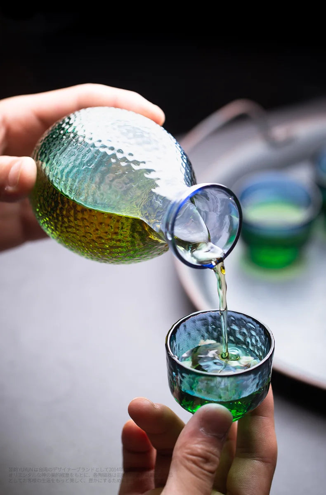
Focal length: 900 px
[request] Which is nearer in depth, the cup rim at column 216, row 374 or pixel column 306, row 379?
(A) pixel column 306, row 379 (B) the cup rim at column 216, row 374
[reply] B
[request] Distance of the glass cup at column 222, row 383 from the lens?
(A) 37.3 cm (B) 18.3 cm (C) 76.3 cm (D) 8.9 cm
[reply] A
[request] camera to the glass pitcher distance pls
(A) 40.6 cm (B) 156.1 cm (C) 79.6 cm (D) 20.7 cm
[reply] A
[request] Are the camera and pixel column 130, row 137 separated by more than 80 cm?
(A) No (B) Yes
[reply] A
[request] how far away is pixel column 205, row 335 from the camera in this shot
(A) 41.8 cm (B) 81.4 cm
[reply] A
